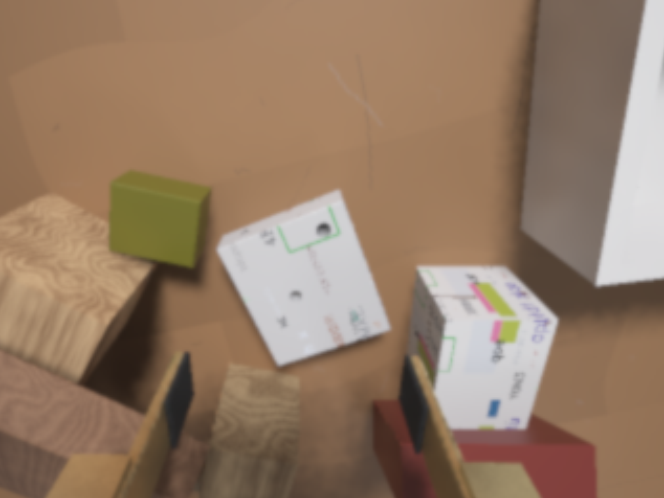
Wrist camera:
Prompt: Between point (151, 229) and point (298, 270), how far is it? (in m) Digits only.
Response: 0.062

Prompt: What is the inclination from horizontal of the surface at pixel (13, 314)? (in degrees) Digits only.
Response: 0

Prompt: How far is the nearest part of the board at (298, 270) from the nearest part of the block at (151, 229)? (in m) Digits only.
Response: 0.008

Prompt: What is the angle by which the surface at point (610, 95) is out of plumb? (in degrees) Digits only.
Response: 0

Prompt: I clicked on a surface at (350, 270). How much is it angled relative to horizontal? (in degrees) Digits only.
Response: 0

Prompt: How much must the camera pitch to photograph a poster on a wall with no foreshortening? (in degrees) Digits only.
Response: 68

